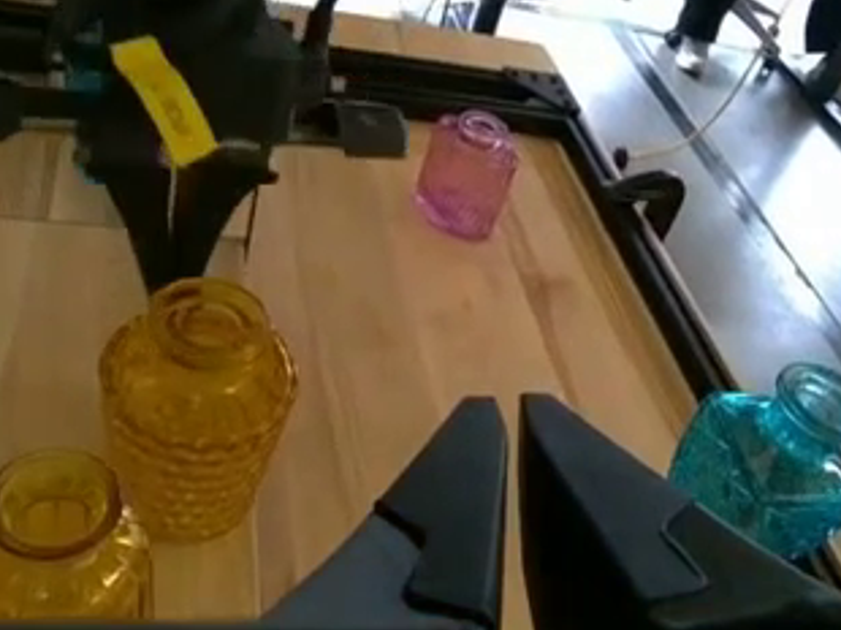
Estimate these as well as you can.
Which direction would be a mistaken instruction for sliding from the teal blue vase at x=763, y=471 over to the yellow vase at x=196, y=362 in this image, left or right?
Right
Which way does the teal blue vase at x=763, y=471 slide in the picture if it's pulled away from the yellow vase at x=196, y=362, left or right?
Right
